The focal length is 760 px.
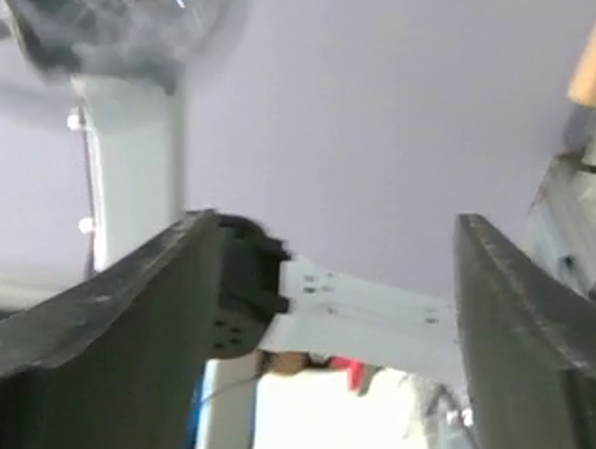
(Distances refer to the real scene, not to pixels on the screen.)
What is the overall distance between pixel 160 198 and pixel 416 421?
0.875 metres

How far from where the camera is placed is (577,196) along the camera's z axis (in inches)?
32.28

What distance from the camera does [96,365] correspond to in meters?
0.083

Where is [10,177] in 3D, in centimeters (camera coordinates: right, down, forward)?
(-33.7, -5.8, 91.4)

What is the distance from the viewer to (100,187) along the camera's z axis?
47.4 cm

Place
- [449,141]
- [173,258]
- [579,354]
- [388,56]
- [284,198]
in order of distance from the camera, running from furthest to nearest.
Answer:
[284,198] → [449,141] → [388,56] → [173,258] → [579,354]

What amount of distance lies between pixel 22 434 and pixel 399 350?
21.99 inches

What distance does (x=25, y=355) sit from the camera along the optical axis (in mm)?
81

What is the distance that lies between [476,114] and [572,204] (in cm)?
14.7

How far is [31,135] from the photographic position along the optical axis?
34.50 inches

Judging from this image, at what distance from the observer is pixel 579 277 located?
778 mm

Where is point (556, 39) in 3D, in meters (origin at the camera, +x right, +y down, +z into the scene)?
(0.280, -0.200, 0.779)

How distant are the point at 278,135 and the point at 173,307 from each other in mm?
765

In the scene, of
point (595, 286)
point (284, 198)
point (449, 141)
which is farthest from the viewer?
point (284, 198)

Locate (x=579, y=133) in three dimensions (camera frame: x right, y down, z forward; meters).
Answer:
(0.330, -0.106, 0.852)

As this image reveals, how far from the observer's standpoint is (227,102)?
83.9cm

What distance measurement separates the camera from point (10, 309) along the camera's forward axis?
1.007 m

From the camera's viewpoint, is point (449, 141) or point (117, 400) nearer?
point (117, 400)

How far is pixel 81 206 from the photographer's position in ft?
3.085

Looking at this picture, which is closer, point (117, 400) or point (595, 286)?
point (117, 400)

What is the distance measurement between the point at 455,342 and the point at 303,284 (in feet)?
0.453

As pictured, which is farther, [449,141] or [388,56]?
[449,141]

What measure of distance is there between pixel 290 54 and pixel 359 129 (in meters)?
0.123
